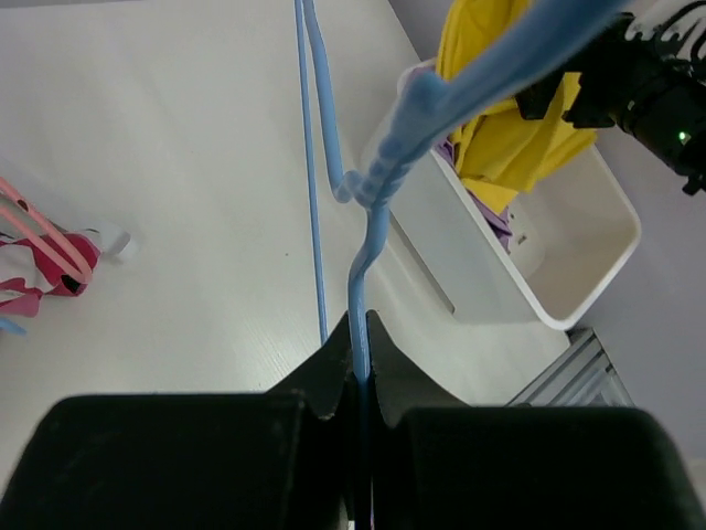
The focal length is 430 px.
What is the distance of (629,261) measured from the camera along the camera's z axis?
2.136 feet

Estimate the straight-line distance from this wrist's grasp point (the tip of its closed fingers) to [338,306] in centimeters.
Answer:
40.2

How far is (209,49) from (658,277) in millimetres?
711

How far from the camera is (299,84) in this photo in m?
0.615

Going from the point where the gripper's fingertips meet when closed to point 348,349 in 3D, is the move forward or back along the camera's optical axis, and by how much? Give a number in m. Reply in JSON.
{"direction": "back", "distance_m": 0.041}

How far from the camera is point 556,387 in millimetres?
675

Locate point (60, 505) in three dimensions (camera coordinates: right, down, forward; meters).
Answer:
(-0.021, 0.017, 0.030)

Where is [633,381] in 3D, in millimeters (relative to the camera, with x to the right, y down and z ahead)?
(469, 197, 727)

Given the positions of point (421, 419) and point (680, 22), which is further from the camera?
point (680, 22)

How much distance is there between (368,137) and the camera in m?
0.644

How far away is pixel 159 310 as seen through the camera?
45.6cm

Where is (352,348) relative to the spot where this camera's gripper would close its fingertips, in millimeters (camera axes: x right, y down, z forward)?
(-3, 2, -41)

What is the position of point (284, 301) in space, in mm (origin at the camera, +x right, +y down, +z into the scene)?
(-90, 44, 520)

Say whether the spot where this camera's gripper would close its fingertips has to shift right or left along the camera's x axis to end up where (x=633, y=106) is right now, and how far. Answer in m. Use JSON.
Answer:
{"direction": "right", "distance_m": 0.226}

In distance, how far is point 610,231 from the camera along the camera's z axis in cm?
62.0

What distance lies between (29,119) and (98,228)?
0.466 feet

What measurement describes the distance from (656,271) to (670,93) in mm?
382

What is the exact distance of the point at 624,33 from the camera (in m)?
0.354

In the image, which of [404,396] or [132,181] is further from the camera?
[132,181]

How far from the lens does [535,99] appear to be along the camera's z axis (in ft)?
1.333

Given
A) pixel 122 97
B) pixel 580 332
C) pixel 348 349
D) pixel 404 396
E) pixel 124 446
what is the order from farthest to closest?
pixel 580 332, pixel 122 97, pixel 348 349, pixel 404 396, pixel 124 446

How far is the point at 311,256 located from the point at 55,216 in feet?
0.901

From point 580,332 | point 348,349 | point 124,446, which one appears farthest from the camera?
point 580,332

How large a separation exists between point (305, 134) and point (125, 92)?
220mm

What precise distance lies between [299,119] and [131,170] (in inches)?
9.05

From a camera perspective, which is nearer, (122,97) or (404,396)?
(404,396)

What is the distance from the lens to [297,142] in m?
0.587
